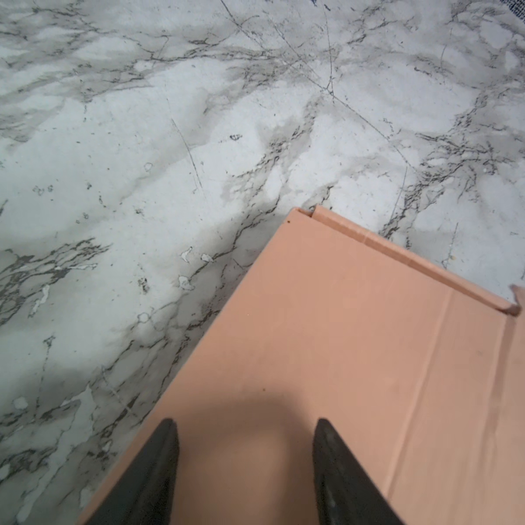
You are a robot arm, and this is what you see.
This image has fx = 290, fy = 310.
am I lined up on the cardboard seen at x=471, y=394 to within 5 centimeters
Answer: No.
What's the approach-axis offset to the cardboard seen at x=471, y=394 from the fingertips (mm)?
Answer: About 19 millimeters.
